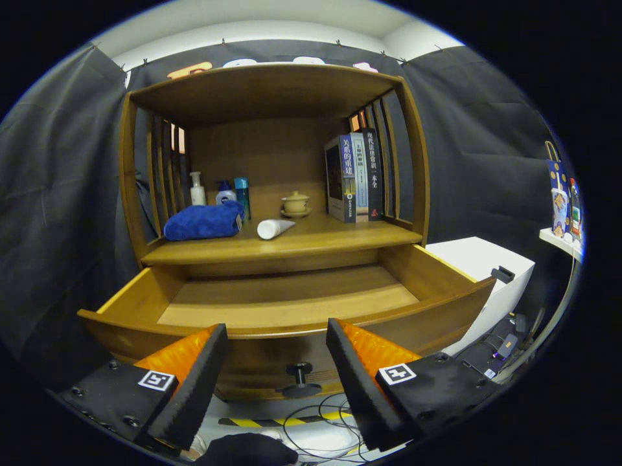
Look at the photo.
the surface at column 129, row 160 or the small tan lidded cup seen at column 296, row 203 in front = surface at column 129, row 160
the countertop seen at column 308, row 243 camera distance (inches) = 16.3
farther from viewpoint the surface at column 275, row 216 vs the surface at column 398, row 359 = surface at column 275, row 216
